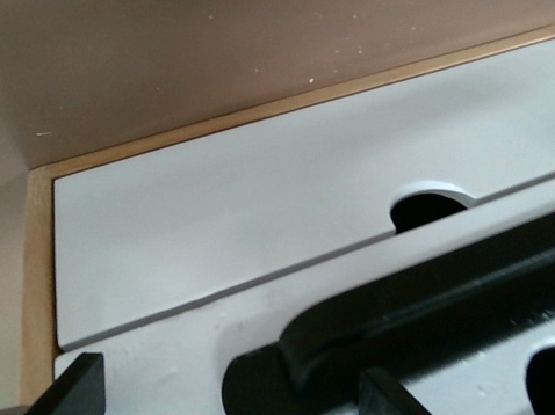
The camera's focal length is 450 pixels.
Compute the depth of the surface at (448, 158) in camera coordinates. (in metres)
about 0.23 metres
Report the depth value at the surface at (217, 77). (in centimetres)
about 24 centimetres
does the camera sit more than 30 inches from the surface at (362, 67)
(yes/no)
no
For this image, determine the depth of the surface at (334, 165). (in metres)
about 0.23 metres
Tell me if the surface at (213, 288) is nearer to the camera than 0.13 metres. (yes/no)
no
